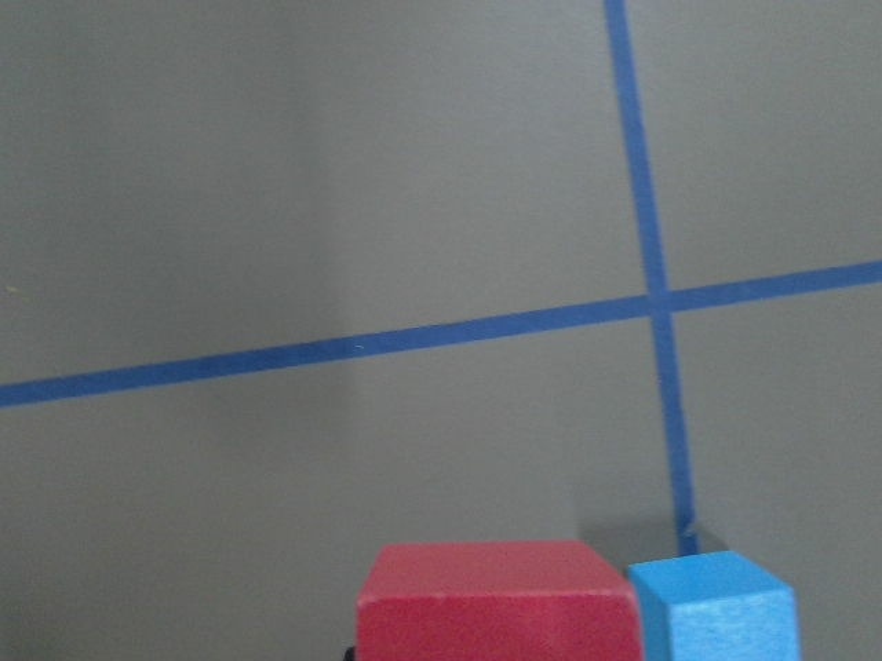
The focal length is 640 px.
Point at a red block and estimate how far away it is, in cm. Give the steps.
Pixel: (470, 599)
Edge pixels: (359, 601), (636, 601)
Apparent size = 636 − 359 = 277 px
Real size ≈ 5.1 cm
Distance from the camera = focal length × real size ÷ apparent size = 640 × 5.1 ÷ 277 = 11.8 cm
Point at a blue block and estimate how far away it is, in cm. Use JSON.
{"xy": [711, 606], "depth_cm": 24.0}
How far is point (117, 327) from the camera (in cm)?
28.3
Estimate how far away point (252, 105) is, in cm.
28.7
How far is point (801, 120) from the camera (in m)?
0.295
